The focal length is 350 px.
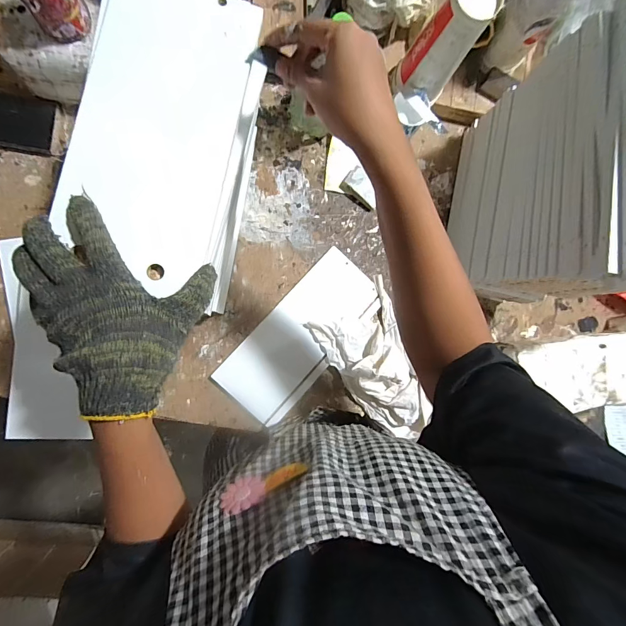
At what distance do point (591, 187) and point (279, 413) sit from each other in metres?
0.484

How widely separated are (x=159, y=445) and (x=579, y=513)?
1.040 feet

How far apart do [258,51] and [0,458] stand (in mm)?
1380

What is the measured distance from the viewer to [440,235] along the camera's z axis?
12.72 inches

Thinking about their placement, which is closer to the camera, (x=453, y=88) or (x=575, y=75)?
(x=575, y=75)

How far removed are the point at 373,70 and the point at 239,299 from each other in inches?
14.53

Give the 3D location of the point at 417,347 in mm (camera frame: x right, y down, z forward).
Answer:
(110, 38, 374)

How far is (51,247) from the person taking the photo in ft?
0.880

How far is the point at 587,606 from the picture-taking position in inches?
6.32

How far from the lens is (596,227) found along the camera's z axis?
0.382 m

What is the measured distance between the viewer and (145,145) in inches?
13.27

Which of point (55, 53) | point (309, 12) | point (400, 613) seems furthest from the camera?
point (309, 12)

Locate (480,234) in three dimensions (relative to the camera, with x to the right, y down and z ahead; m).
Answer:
(0.253, -0.116, 0.550)

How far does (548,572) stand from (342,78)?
0.350 meters

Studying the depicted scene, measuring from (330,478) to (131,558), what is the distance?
0.201 m

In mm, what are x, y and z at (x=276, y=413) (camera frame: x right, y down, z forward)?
(-60, 162, 548)

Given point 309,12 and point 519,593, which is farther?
point 309,12

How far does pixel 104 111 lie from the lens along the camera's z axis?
1.024 feet

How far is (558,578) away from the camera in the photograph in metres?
0.175

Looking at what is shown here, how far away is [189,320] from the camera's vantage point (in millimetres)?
292

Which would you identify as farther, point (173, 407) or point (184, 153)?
point (173, 407)

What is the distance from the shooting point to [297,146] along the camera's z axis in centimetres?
61.1

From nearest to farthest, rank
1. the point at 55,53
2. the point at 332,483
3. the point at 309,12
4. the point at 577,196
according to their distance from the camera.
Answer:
the point at 332,483 < the point at 577,196 < the point at 55,53 < the point at 309,12
